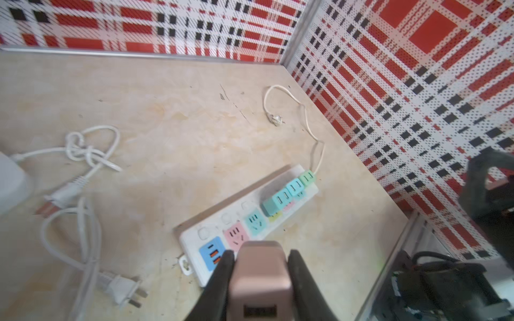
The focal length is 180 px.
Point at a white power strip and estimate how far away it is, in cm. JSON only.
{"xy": [240, 223], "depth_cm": 30.8}
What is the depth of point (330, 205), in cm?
46.2
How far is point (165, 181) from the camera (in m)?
0.323
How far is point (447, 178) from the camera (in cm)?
53.9
